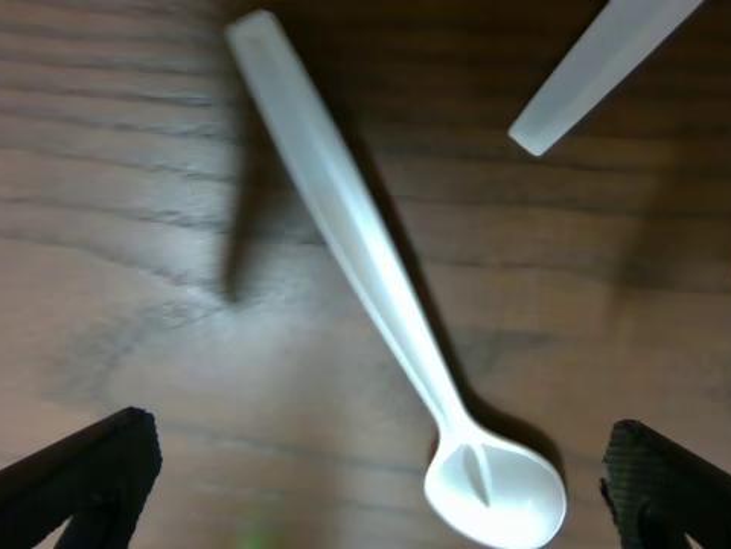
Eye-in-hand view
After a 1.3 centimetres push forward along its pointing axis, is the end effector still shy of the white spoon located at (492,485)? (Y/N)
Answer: Y
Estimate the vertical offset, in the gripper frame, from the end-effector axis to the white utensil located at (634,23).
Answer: up: 7.5 centimetres
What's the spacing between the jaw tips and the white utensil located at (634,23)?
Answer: ~8.8 centimetres
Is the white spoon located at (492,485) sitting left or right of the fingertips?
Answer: right
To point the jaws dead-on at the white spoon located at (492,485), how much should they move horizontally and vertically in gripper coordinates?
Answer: right: 3.3 centimetres, down: 4.2 centimetres
